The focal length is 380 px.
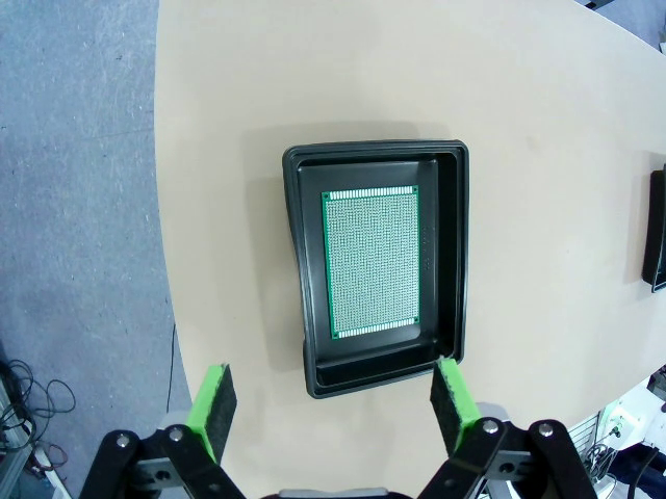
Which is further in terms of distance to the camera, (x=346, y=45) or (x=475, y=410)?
(x=346, y=45)

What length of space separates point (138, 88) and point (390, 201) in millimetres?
1030

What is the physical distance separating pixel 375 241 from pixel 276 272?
3.16 inches

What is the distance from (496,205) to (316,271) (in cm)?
17.7

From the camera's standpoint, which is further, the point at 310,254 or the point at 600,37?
the point at 600,37

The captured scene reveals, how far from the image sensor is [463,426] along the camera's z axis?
99mm

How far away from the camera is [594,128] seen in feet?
1.121

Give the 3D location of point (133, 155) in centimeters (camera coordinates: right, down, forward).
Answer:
(-60.3, -30.1, 100.0)

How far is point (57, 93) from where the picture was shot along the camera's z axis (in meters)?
0.873

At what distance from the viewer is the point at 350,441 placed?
336 mm

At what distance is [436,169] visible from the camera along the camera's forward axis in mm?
289

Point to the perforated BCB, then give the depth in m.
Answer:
[374,262], 0.296 m

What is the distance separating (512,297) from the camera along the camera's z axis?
352 mm

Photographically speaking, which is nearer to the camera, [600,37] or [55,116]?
[600,37]

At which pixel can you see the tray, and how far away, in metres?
(451, 250), 0.290 metres

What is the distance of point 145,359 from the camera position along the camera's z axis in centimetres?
114.2

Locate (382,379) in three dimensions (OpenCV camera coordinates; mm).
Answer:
(40, 103, 295)

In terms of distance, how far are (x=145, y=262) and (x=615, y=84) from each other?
1221 mm

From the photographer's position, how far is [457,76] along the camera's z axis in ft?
0.933
